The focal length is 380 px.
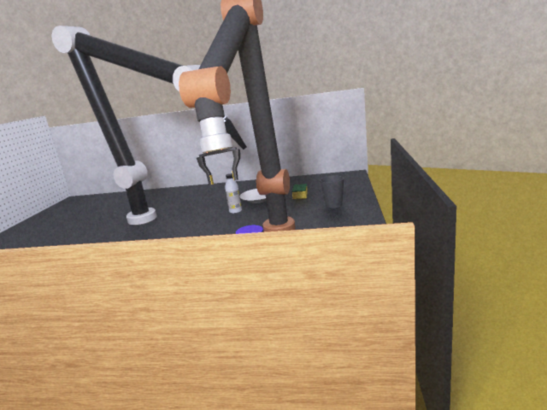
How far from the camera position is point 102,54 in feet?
4.276

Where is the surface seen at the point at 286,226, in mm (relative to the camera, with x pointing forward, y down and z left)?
(1220, 69, -42)

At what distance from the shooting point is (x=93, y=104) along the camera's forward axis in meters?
1.394

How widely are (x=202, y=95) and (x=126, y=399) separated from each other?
0.914m

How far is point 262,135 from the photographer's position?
1117 mm

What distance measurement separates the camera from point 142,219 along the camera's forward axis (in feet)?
4.926

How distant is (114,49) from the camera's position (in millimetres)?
1287

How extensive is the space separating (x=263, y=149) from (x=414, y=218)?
622 mm

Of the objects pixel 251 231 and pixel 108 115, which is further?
pixel 108 115

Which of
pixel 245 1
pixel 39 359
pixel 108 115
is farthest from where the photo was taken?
pixel 108 115

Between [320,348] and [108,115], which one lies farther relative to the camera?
[108,115]

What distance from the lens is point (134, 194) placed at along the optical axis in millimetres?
1489

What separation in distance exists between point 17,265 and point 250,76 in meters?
0.802

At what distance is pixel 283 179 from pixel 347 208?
33.4 centimetres

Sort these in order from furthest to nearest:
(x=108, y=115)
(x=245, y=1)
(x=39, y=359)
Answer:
(x=108, y=115)
(x=39, y=359)
(x=245, y=1)

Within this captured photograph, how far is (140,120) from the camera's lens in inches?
75.10

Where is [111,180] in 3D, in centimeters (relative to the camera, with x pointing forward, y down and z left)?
(204.5, -13.1, 86.8)

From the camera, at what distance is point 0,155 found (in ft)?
5.497

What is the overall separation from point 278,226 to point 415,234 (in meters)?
0.516

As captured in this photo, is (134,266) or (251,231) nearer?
(134,266)

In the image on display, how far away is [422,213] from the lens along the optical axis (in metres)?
1.235

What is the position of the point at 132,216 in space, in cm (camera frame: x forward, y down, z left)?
(150.9, 4.6, 55.9)

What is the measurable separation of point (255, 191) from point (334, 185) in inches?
16.61
